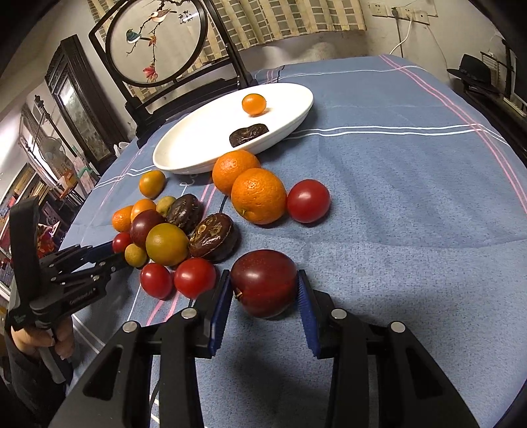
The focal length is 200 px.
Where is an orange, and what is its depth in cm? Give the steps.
Location: (259, 195)
Edges: (238, 176), (280, 217)
Span in pixels = sqrt((280 - 238)^2 + (217 - 176)^2) = 59 px
Actual span ≈ 4.3 cm
Distance from the camera = focal length * actual span / span in pixels = 200 * 4.3 / 59 = 14.6 cm
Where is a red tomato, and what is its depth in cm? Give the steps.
Location: (308, 198)
Edges: (288, 211), (328, 191)
Span in pixels = sqrt((328 - 288)^2 + (211 - 191)^2) = 45 px
Actual span ≈ 3.2 cm
Distance from the camera = focal length * actual span / span in pixels = 200 * 3.2 / 45 = 14.2 cm
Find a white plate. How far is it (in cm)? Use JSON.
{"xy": [191, 147], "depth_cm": 29.5}
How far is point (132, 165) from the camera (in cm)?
38.9
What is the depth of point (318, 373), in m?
0.086
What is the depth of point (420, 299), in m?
0.087
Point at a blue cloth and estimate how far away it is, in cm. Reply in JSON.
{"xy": [421, 241], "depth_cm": 10.7}
